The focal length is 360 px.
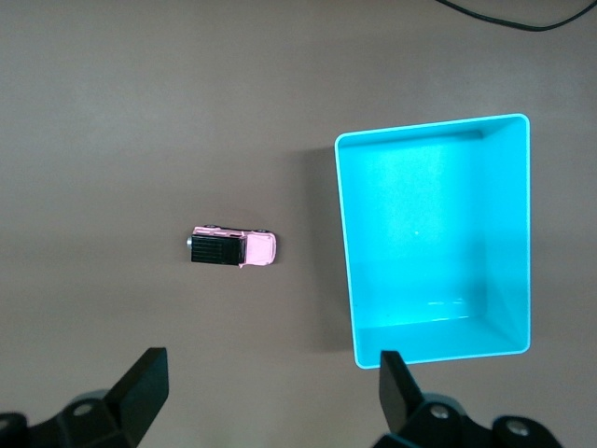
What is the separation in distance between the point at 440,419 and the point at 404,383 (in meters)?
0.02

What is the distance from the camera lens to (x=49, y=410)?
2.038 feet

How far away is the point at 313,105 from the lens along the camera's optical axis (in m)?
0.53

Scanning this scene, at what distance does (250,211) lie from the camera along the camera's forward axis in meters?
0.56

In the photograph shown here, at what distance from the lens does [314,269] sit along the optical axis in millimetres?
573

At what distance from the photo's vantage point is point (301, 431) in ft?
2.03

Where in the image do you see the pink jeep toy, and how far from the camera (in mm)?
(234, 248), 524 mm

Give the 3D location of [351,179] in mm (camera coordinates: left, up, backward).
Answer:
(-76, 70, -551)

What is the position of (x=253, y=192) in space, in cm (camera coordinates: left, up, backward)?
(7.3, 5.0, -55.6)

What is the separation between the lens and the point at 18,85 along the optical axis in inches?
21.12

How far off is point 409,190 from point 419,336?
0.22 meters

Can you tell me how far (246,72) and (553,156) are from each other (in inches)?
18.63

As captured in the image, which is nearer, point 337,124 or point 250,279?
point 337,124

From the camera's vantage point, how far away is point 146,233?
56.9 cm

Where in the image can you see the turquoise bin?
(347, 253)

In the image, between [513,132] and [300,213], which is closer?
[513,132]

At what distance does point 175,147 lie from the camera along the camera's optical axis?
1.794 ft

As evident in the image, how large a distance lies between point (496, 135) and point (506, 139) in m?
0.03
